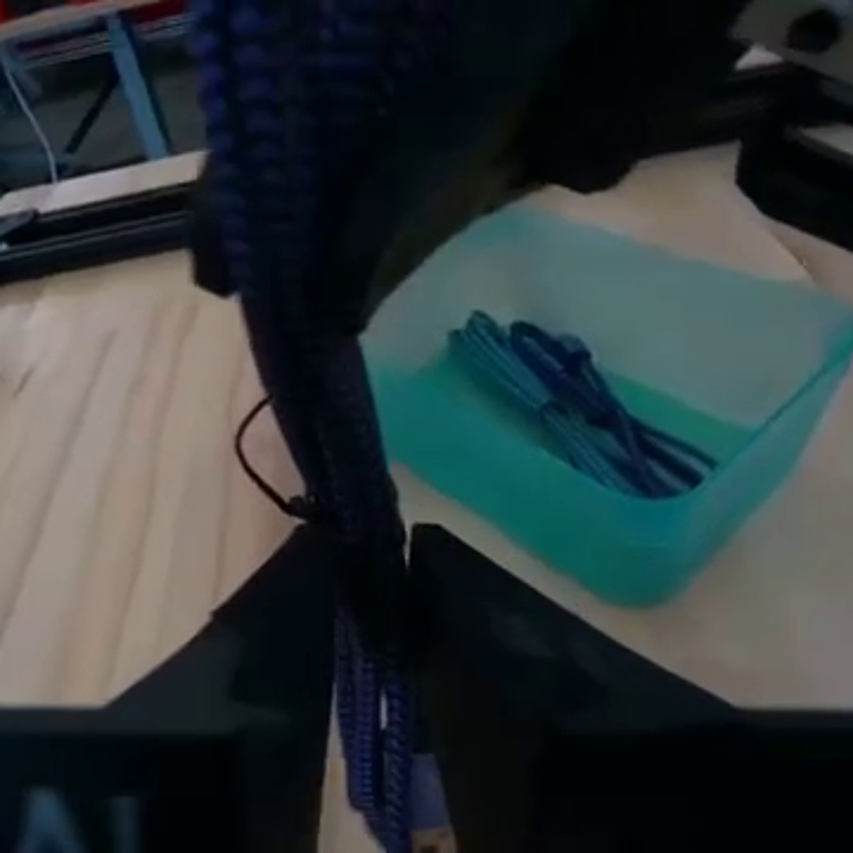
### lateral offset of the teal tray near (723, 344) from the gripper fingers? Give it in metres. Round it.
For the fingers to line up with the teal tray near (723, 344), the hand should shift 0.16 metres right.

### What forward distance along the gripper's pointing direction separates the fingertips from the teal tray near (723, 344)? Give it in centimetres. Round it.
Along where the gripper points, the separation between its tips and the teal tray near (723, 344) is 21 centimetres.

